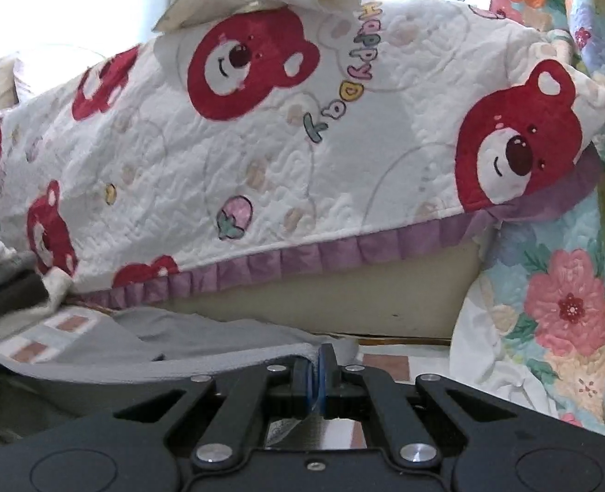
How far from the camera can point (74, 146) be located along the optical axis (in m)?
0.621

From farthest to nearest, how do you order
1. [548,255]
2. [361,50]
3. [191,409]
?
[361,50]
[548,255]
[191,409]

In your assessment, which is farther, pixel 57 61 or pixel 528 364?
pixel 57 61

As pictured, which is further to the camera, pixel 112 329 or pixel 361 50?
pixel 112 329

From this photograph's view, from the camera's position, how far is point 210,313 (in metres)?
0.609

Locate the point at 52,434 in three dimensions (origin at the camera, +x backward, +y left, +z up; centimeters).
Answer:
(-5.0, 5.3, -3.7)

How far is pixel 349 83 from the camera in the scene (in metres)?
0.476

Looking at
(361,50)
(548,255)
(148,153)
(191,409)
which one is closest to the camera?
(191,409)

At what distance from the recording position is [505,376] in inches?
15.06

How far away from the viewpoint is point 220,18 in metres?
0.529

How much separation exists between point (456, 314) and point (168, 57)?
2.250 feet

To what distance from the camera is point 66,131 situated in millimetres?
632

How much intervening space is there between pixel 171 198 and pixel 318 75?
0.319 meters

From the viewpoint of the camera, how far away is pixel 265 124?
0.516 m

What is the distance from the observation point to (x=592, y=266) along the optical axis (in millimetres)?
361

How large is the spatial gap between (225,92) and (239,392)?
0.545 metres

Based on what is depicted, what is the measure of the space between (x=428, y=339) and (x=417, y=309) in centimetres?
5.5

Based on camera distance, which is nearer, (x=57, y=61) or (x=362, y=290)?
(x=362, y=290)

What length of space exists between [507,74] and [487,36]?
0.077 metres

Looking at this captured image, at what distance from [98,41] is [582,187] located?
2293 mm

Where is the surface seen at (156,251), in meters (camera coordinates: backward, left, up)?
(-0.604, 0.271, -0.006)

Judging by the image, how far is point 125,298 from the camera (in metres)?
0.650

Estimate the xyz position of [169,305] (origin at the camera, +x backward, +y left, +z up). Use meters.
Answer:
(-0.628, 0.258, -0.110)
